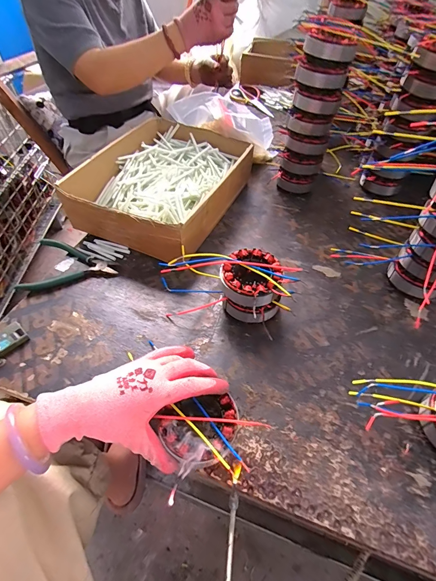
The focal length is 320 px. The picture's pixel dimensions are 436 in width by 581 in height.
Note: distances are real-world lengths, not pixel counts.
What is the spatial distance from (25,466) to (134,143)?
587mm

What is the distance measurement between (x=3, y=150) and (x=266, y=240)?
102.4 centimetres

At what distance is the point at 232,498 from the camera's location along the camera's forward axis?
298mm

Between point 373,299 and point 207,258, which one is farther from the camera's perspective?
point 373,299

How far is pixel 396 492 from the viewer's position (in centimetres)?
33.3

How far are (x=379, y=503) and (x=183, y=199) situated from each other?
49.9 centimetres

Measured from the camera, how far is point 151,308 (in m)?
0.477

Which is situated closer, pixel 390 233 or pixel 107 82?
pixel 390 233

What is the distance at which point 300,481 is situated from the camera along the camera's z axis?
1.109 ft

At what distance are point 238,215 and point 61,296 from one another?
35.8cm

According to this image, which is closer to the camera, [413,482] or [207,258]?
[413,482]

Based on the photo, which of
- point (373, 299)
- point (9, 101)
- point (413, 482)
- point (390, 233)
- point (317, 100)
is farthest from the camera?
point (9, 101)

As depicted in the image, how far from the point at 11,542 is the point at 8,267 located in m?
0.961

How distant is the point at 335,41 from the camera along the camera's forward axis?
0.506 m

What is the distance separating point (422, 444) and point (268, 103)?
965 mm

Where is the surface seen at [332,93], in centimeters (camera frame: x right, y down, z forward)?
(20.4, -35.1, 56.4)

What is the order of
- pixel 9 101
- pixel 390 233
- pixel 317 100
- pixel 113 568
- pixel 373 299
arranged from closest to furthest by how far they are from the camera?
pixel 373 299 < pixel 317 100 < pixel 390 233 < pixel 113 568 < pixel 9 101

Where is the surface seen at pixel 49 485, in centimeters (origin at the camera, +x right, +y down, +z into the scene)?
(-18.4, 21.3, 34.6)

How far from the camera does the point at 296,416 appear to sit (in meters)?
0.382

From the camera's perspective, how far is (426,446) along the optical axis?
0.363 meters

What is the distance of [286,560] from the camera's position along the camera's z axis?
2.349ft

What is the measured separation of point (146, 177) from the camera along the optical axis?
62.2cm

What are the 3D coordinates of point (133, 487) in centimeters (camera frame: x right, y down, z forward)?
(-17.4, 40.6, 65.0)
